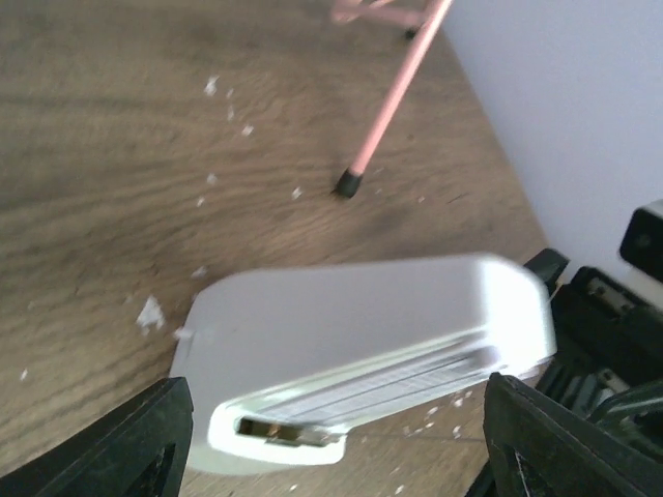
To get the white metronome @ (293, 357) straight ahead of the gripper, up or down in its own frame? Shift down.
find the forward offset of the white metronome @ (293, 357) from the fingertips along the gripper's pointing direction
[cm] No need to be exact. 7 centimetres more.
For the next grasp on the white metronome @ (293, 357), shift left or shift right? Should be left.
